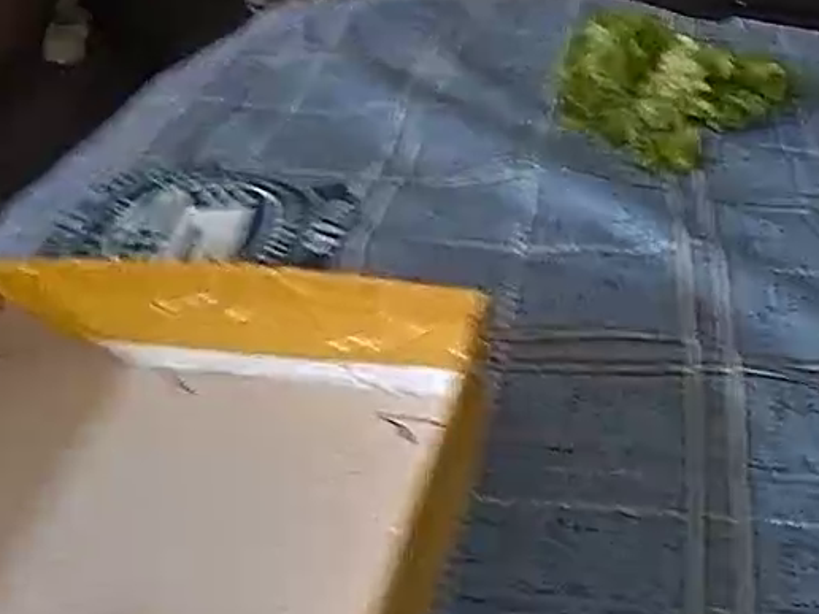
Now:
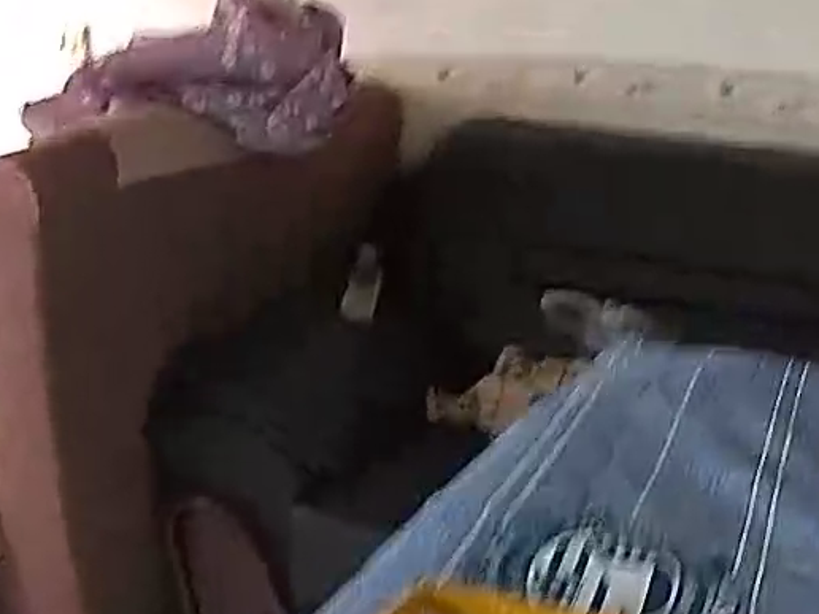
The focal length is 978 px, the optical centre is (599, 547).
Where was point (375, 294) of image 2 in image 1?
[82, 34]
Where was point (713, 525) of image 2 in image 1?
[343, 155]
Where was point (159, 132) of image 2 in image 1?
out of view
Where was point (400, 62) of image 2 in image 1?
out of view
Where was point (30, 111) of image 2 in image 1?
out of view
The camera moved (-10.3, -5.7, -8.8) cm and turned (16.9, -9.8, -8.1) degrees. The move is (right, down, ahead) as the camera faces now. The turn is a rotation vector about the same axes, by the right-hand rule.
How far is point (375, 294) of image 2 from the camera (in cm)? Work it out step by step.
Same point in image 1: (82, 34)
Lens distortion: too large to triangulate
Depth by eye ≈ 170.8 cm
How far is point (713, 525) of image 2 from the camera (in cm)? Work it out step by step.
Same point in image 1: (343, 155)
Lens distortion: too large to triangulate
Depth by eye ≈ 61.8 cm
